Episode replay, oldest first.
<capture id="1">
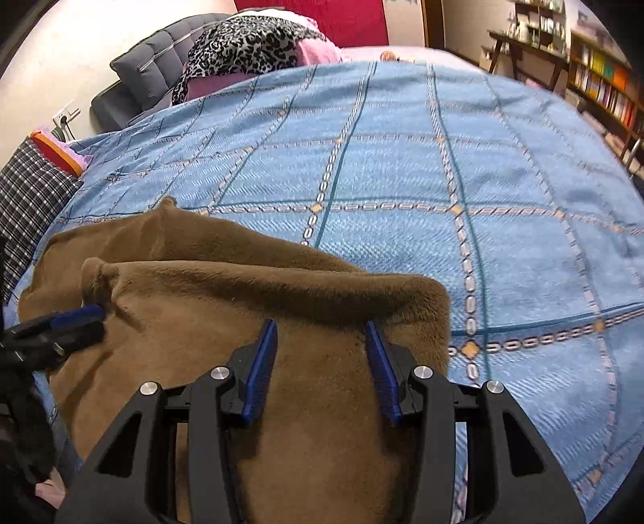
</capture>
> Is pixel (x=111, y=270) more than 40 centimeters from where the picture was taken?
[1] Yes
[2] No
[2] No
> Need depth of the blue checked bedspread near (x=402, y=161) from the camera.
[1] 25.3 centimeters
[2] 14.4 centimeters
[1] 25.3 centimeters
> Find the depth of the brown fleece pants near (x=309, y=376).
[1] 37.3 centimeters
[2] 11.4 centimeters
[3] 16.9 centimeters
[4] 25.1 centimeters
[2] 11.4 centimeters
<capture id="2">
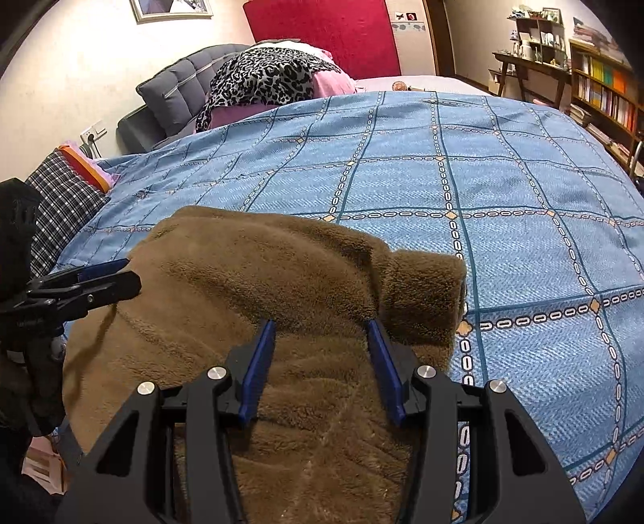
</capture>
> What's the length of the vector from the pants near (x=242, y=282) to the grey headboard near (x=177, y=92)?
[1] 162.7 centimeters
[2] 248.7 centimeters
[1] 162.7 centimeters
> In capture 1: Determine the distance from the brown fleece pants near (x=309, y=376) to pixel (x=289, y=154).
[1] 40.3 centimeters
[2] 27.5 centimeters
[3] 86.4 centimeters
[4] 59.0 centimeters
[2] 27.5 centimeters
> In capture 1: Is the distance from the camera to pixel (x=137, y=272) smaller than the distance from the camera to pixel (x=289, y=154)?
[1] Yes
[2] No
[1] Yes
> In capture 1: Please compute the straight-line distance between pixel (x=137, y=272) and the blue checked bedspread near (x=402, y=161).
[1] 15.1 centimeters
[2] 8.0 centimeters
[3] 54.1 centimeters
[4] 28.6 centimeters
[4] 28.6 centimeters
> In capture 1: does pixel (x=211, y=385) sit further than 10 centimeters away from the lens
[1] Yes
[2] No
[2] No
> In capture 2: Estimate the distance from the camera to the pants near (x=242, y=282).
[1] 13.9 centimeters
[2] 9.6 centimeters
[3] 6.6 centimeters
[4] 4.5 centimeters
[1] 13.9 centimeters
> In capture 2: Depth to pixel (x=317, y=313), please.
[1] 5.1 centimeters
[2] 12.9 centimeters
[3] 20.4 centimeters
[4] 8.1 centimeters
[2] 12.9 centimeters
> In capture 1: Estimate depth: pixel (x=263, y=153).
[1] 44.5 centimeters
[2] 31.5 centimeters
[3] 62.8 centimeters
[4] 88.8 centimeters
[2] 31.5 centimeters
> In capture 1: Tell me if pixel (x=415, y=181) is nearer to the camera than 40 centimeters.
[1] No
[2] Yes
[2] Yes
